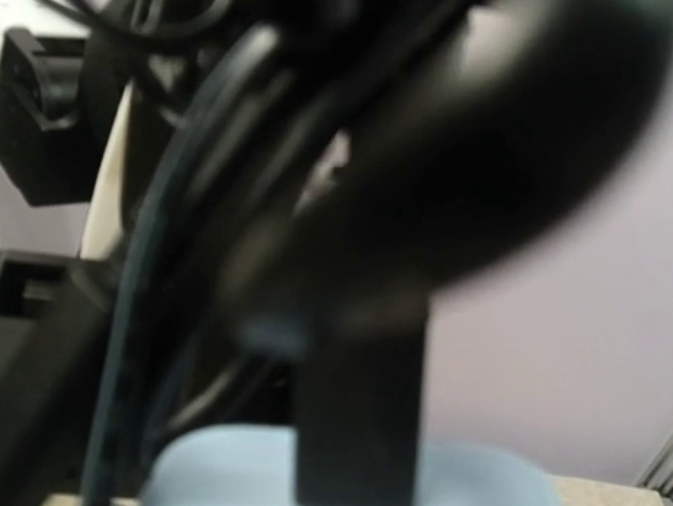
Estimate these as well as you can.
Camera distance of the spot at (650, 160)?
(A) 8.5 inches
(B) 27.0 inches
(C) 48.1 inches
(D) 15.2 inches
B
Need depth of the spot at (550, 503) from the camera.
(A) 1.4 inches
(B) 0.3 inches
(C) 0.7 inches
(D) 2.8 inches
D
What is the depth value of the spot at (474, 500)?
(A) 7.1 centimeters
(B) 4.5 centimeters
A
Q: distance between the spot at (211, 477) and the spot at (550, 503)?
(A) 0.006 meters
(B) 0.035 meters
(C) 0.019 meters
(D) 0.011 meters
B
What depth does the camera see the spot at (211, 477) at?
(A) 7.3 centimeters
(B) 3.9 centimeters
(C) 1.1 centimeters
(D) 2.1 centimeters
A
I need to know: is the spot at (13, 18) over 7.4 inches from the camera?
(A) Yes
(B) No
A
